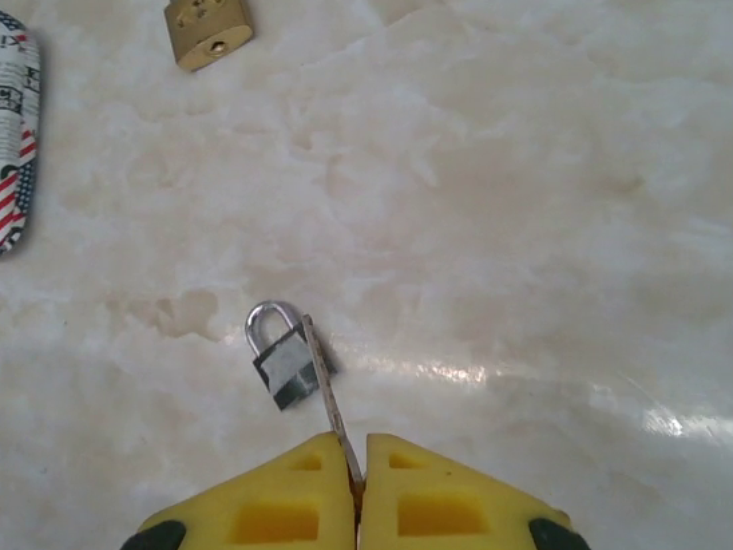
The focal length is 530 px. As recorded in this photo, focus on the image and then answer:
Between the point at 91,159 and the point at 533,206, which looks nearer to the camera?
the point at 533,206

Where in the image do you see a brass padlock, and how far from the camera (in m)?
[205, 22], 0.285 m

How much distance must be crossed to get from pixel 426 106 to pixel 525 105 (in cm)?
4.6

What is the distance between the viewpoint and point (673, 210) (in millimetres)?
214

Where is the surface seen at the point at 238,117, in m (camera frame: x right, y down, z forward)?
(-0.071, -0.088, 0.287)

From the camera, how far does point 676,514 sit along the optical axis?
19.9cm

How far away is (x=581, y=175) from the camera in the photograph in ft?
0.746

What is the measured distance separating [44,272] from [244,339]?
5.88 inches

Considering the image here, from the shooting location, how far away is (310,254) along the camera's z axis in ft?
0.857

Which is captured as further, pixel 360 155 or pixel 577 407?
pixel 360 155

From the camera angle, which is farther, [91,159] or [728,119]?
[91,159]

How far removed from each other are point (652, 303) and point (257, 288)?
0.178m

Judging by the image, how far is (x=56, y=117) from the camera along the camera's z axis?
1.093ft

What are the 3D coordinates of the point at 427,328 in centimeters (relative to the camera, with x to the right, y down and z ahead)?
(2.7, 2.4, 23.8)

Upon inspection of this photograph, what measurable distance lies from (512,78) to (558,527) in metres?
0.220

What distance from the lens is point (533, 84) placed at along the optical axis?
0.239 metres

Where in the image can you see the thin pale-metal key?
(327, 392)

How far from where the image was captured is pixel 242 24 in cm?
27.9

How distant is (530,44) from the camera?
0.243 m
